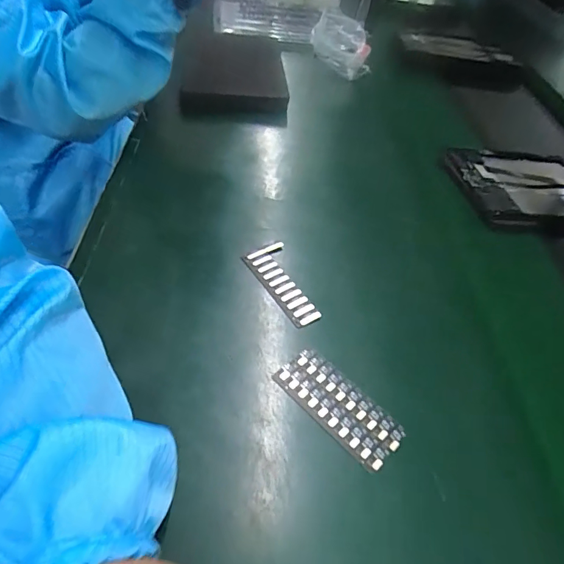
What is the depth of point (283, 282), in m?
0.392
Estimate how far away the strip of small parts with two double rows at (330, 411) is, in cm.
32.2
